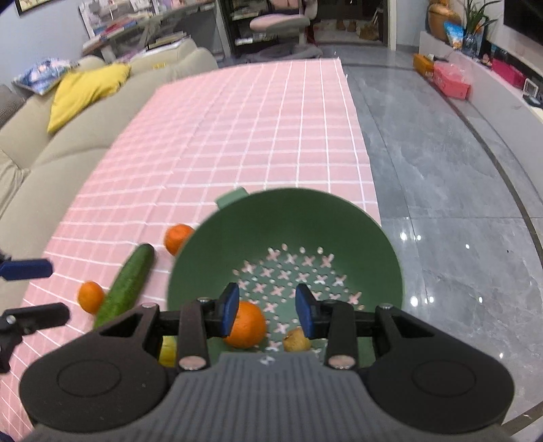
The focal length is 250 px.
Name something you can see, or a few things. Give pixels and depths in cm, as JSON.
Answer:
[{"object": "single cucumber", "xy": [126, 285], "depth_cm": 27.0}, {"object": "pink checked cloth", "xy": [258, 129], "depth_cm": 47.8}]

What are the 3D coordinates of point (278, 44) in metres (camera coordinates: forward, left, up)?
(1.980, -0.109, 1.744)

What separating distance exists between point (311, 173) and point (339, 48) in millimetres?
2466

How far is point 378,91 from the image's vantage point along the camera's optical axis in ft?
4.407

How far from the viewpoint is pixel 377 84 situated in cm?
140.2

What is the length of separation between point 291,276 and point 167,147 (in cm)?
39.8

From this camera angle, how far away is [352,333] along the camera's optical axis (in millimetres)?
72

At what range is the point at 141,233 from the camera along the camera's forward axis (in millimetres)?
365

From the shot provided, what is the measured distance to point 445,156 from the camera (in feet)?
3.016

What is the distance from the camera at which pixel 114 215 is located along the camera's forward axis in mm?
404

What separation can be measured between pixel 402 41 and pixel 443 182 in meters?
2.123

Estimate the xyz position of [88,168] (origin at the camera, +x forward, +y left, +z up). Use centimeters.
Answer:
(56.5, 49.7, 16.2)

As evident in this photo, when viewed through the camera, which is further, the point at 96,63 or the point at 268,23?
the point at 268,23

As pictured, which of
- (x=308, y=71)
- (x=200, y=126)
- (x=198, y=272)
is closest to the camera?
(x=198, y=272)

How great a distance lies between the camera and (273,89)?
0.588 m

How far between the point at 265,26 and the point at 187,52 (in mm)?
751

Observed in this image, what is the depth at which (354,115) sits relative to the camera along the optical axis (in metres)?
0.465

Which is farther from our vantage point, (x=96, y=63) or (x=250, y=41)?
(x=250, y=41)
